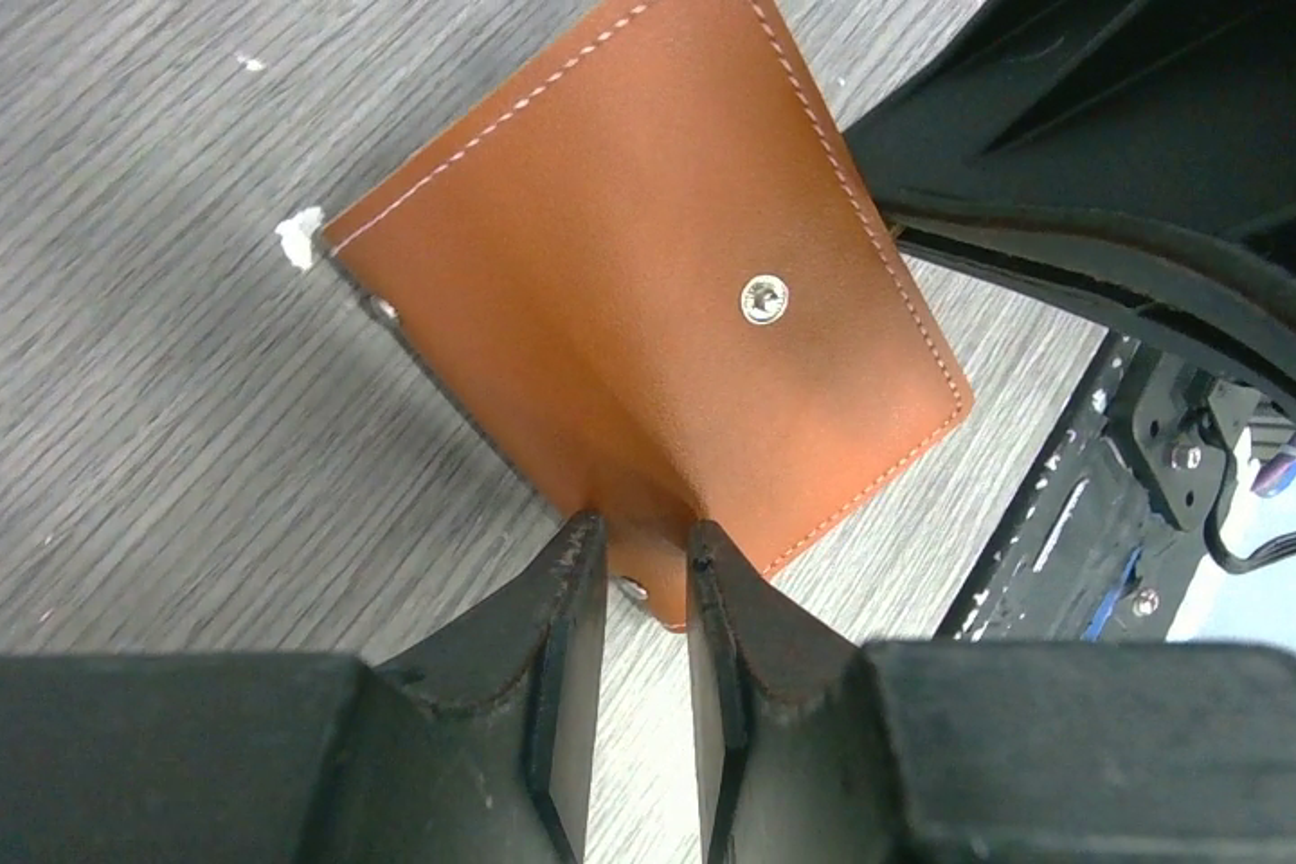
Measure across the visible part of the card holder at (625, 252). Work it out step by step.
True size ≈ 9.7 cm
Edges: (511, 78), (856, 506)
Size in the image = √((856 − 511)² + (506 − 78)²) = 550 px
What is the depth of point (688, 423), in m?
0.14
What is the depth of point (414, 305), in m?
0.12
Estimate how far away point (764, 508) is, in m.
0.15
